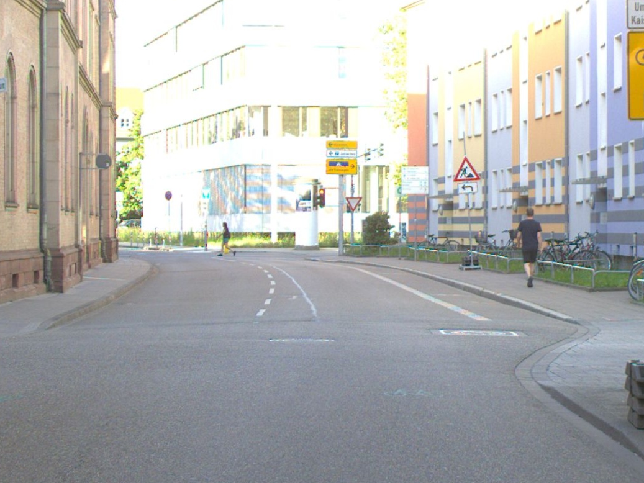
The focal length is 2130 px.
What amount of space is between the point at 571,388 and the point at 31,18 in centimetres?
2189

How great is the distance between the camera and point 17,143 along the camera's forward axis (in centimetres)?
3800

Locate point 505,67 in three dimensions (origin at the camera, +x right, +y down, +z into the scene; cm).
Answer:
(681, -643, 7883)

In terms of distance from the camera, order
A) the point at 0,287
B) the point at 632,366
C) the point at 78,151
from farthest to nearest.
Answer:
the point at 78,151 → the point at 0,287 → the point at 632,366

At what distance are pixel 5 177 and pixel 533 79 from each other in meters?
38.1

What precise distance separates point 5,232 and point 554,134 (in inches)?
1385

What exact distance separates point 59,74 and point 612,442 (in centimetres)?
2976

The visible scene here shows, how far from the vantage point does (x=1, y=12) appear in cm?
3630

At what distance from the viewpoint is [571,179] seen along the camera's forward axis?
218ft

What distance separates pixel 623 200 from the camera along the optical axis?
188 feet

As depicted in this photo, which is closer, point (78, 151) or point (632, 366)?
point (632, 366)

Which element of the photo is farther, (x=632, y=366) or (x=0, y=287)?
(x=0, y=287)

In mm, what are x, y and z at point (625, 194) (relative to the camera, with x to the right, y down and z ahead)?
(8202, -1268, 57321)

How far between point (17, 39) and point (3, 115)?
4.96 feet

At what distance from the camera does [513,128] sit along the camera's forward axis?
7764cm

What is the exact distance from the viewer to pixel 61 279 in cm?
4347

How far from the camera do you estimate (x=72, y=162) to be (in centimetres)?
4442

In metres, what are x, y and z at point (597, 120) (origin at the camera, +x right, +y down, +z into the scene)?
(7.92, -3.46, 61.15)

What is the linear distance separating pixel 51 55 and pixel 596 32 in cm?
2310

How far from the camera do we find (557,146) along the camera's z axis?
68.1m

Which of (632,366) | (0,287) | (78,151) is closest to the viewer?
(632,366)

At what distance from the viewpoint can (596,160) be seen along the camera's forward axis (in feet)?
202
